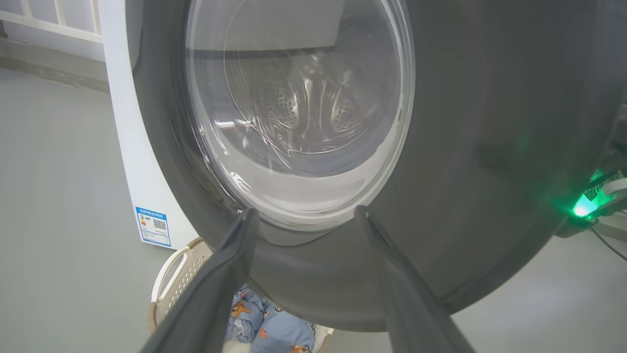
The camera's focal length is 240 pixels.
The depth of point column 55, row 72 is 997 mm.
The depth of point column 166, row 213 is 490 mm.
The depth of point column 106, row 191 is 663 mm.
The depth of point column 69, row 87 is 1075 mm.
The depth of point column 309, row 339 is 417 mm.
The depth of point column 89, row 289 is 455 mm.
